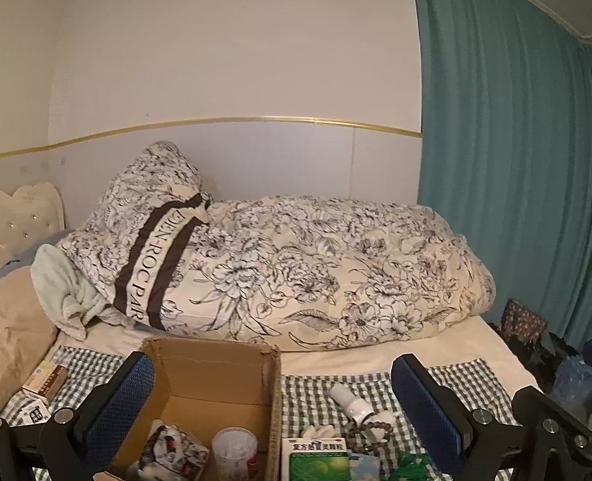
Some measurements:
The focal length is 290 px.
[request] distance from camera to point (457, 175)?
a: 1306 mm b: 2151 mm
[reply] a
[request] Which is farther out, point (85, 361) or the crumpled printed packet at (173, 451)?
a: point (85, 361) b: the crumpled printed packet at (173, 451)
[reply] a
[request] Work out how far the cardboard box at (209, 425) is from point (473, 432).
a: 322 mm b: 480 mm
[reply] b
[request] I need to know which is nearer the camera, the cardboard box at (209, 425) or point (380, 184).
a: the cardboard box at (209, 425) b: point (380, 184)
[reply] a
[request] What's the depth of point (171, 106) in this frame?
a: 605 mm b: 1200 mm c: 2378 mm d: 305 mm
[reply] b
[request] Relative to the camera, is point (473, 432) nearer than point (380, 107)?
a: Yes b: No
[reply] a
